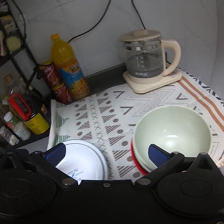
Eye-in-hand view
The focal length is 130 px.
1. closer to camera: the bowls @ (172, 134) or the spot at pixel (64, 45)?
the bowls @ (172, 134)
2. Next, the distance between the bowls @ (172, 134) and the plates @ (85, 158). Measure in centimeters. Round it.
22 centimeters
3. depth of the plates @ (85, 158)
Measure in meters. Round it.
0.30 meters
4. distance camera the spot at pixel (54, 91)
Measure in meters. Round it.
0.47 meters
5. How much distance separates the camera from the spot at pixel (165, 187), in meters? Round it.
0.05 meters
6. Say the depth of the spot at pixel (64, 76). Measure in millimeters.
430 millimeters
